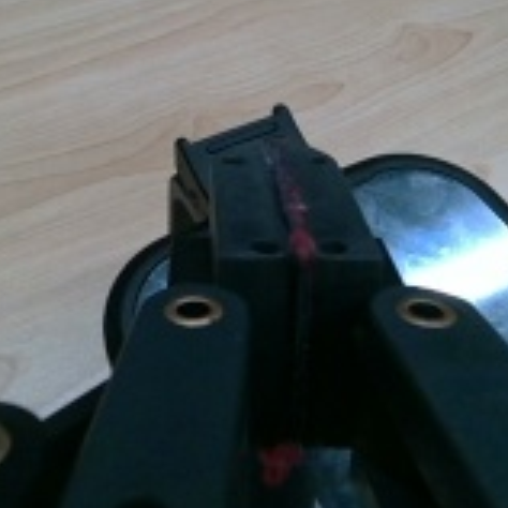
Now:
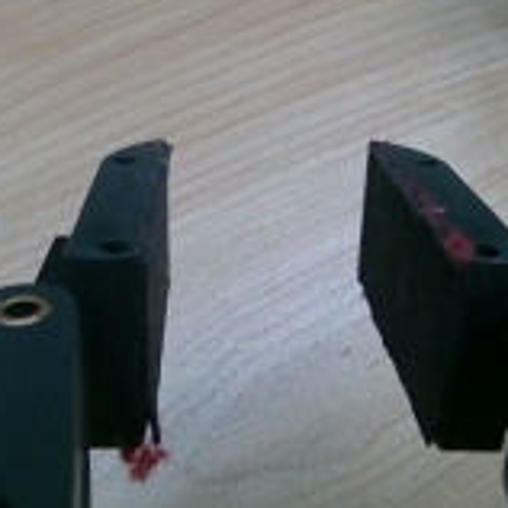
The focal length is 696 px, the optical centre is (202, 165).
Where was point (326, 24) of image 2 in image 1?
out of view
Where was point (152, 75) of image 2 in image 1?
out of view
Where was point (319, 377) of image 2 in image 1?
out of view
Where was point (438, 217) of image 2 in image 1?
on the gripper
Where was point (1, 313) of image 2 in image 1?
on the gripper
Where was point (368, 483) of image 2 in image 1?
out of view
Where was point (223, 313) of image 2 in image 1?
out of view
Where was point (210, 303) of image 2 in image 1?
out of view
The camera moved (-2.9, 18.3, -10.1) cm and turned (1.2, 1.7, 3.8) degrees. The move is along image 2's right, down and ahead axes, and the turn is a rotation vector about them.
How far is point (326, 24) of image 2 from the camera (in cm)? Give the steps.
Match in image 1: out of view, so can't triangulate
Depth ≈ 22.1 cm
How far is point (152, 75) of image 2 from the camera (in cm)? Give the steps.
Match in image 1: out of view, so can't triangulate
Depth ≈ 20.5 cm
